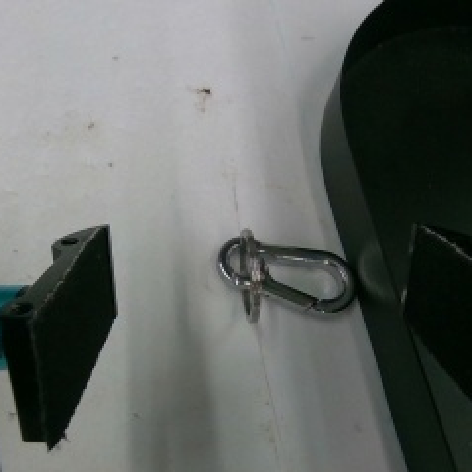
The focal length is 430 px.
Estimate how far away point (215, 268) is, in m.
0.153
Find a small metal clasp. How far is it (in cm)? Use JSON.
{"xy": [252, 280], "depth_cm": 14.9}
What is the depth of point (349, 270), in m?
0.151
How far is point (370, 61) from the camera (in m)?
0.190
